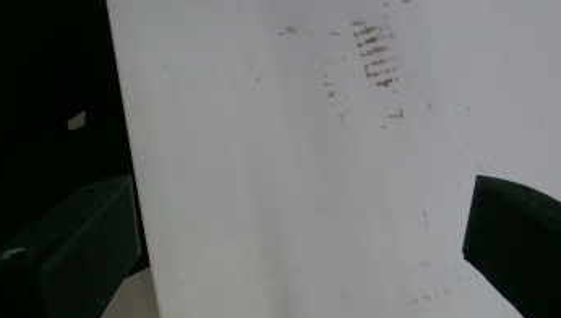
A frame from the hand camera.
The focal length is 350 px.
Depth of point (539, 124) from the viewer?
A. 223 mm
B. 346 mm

B. 346 mm

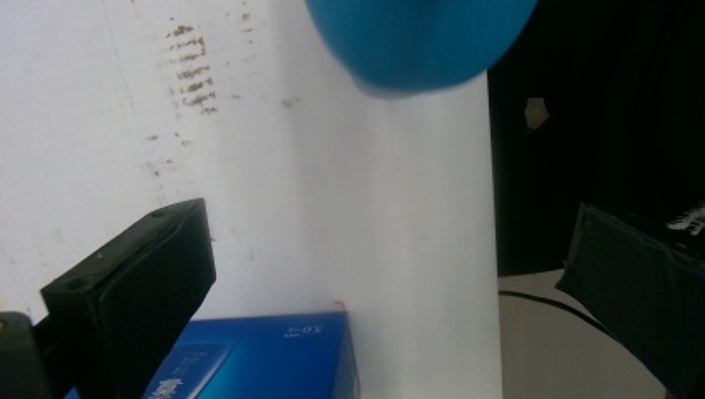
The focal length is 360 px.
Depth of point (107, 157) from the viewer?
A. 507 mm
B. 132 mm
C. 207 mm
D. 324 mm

D. 324 mm

